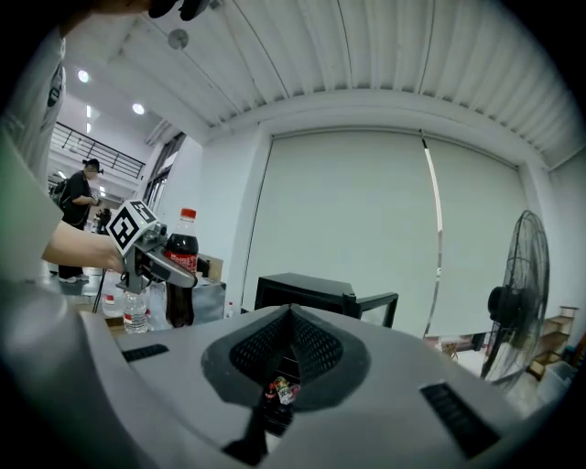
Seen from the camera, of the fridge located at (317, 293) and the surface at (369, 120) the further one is the surface at (369, 120).
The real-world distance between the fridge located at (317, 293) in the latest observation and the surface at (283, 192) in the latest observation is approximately 1.070 m.
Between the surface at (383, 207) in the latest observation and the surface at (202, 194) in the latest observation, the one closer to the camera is the surface at (383, 207) in the latest observation.
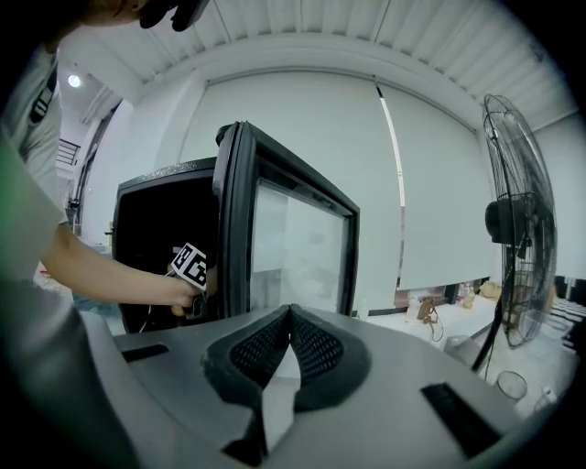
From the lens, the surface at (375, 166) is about 0.787 m away.
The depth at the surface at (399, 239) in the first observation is 0.912 m.
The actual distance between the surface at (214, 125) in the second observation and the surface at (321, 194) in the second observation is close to 1.214 m.
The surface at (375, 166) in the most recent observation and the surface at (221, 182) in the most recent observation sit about 0.994 m from each other.
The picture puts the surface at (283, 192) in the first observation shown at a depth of 1.315 m.
